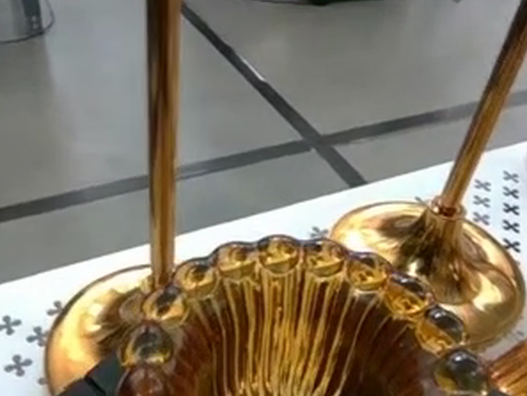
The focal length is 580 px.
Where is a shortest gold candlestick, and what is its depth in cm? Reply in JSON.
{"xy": [417, 233], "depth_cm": 18.2}
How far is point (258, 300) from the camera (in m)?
0.086
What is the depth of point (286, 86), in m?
2.330
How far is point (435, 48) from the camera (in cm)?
264.9
